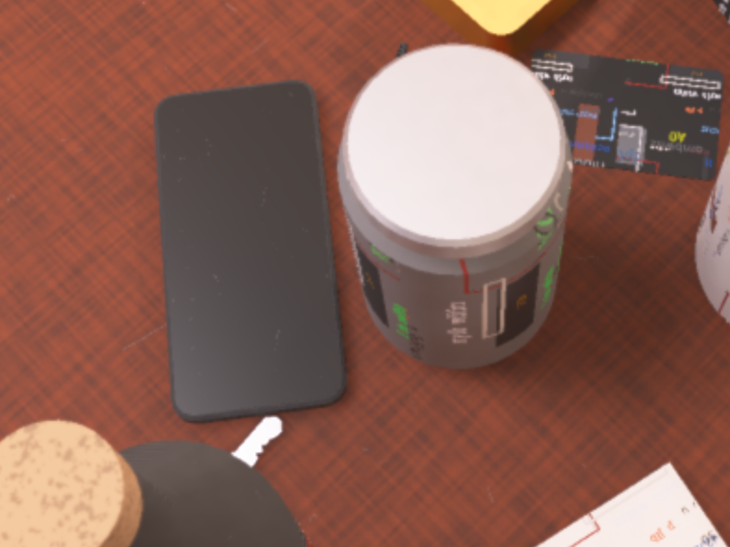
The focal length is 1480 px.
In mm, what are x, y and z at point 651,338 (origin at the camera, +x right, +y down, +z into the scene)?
(119, 27, 612)

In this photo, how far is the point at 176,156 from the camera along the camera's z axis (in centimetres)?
64.6

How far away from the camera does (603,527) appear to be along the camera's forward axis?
577mm

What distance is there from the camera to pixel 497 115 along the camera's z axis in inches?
19.51

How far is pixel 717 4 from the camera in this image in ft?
2.161

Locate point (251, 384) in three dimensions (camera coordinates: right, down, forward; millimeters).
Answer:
(-46, 45, 609)

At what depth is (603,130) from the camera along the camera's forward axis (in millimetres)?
644

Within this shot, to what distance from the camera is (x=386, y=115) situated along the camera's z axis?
498 mm

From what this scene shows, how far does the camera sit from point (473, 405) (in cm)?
60.8

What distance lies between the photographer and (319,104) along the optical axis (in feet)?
2.162
